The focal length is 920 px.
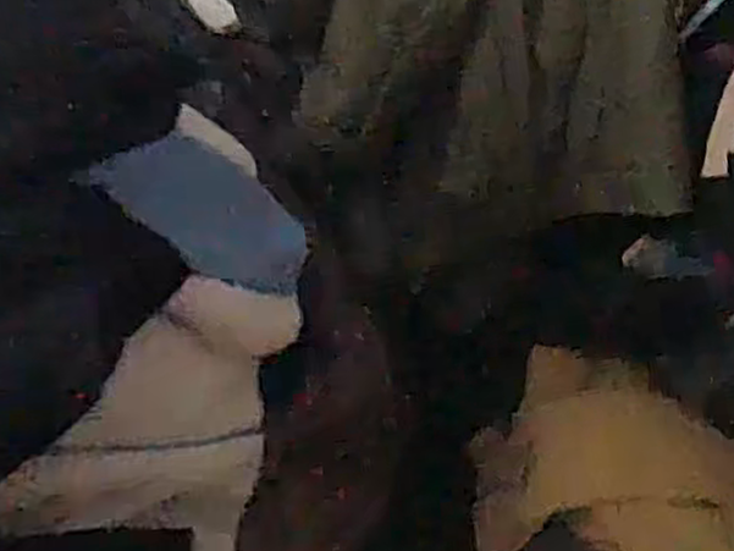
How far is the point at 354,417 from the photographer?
1305 mm

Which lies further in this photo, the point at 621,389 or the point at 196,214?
the point at 621,389

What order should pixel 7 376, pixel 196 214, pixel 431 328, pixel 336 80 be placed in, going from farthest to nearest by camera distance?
1. pixel 431 328
2. pixel 336 80
3. pixel 196 214
4. pixel 7 376

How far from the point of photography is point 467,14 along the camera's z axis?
1.144 m

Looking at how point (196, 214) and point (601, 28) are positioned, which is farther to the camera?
point (601, 28)

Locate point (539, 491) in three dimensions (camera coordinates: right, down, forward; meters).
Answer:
(0.248, 0.307, 1.313)

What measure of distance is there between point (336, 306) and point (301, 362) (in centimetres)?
9.5

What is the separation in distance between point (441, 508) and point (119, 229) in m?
0.766

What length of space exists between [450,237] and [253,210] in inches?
20.20

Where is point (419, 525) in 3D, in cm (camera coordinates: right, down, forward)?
(7.8, 34.4, 130.6)

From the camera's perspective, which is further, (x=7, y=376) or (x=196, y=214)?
(x=196, y=214)

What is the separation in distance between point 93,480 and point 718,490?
90.3 cm

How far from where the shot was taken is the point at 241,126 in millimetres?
1097

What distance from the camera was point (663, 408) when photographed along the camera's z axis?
1.299 metres

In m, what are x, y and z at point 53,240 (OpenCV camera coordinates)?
(-0.208, -0.026, 0.667)

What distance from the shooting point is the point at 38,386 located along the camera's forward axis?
65.9 centimetres

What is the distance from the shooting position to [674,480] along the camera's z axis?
1.293 metres

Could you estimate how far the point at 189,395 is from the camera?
754 millimetres

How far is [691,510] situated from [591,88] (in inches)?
24.23

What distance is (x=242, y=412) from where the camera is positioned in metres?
0.811

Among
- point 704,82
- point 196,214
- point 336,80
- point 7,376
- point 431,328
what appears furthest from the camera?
point 431,328

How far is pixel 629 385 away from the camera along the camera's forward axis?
4.304 feet

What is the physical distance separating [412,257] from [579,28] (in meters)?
0.382
